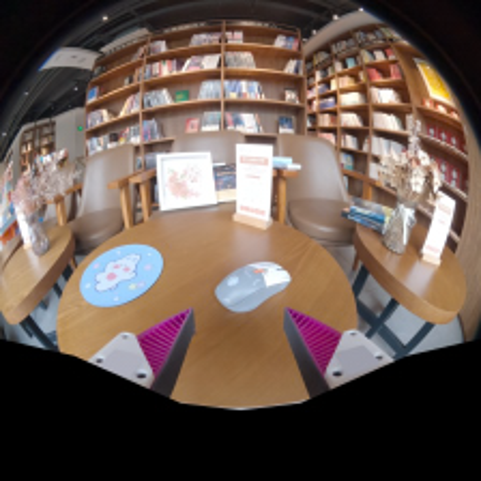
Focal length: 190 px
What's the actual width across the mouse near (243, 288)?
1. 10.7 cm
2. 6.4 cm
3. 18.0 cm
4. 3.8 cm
2.
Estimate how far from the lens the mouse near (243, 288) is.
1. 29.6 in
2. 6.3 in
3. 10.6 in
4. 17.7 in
3.
